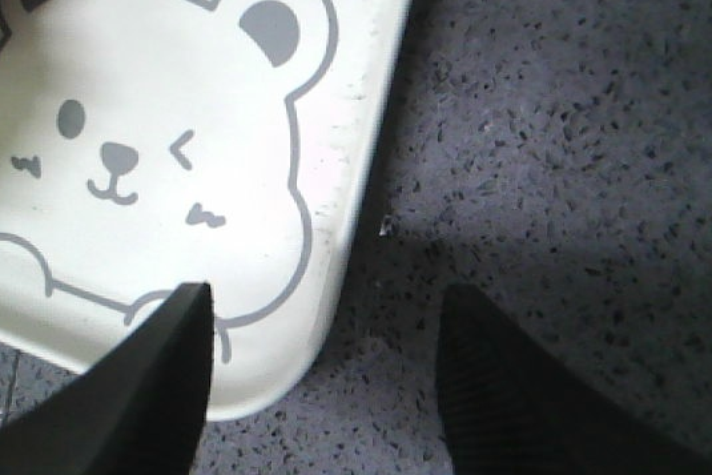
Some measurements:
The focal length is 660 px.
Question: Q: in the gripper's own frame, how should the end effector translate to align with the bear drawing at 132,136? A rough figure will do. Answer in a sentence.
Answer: Relative to where the gripper currently aims, the bear drawing at 132,136 lies 5 cm to the left and 2 cm up.

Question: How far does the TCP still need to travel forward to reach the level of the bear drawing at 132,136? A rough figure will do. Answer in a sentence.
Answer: Only counting the approach direction, the bear drawing at 132,136 is forward of the fingertip plane by 7 cm.

